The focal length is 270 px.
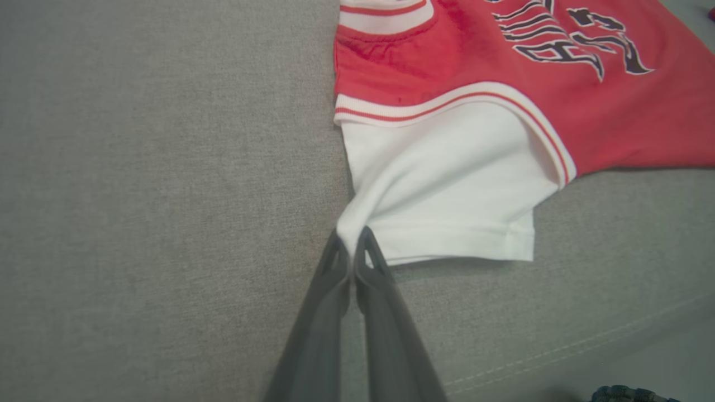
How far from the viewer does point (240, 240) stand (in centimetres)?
13.2

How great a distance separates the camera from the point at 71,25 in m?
0.170

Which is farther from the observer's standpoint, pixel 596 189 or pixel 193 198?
pixel 596 189

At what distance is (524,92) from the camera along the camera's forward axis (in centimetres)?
15.9

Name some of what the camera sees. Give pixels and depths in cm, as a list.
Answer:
- grey table (140, 167): 13.6 cm

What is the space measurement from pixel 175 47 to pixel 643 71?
35.6 cm

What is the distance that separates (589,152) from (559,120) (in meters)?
0.032

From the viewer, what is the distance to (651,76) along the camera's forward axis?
207 mm

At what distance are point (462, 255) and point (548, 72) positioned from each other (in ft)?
0.483

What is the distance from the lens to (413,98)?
16.6cm

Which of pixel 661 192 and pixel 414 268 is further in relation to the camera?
pixel 661 192

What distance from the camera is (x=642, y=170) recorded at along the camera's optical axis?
0.185 m

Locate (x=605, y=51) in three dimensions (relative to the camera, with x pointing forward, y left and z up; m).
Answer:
(0.210, -0.200, 0.132)

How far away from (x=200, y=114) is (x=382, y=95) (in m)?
0.104

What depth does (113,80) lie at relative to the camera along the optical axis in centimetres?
15.3

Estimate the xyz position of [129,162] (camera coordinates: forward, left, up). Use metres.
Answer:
(0.136, 0.116, 0.026)

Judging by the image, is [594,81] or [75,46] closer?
[75,46]

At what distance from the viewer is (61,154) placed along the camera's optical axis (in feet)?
0.437
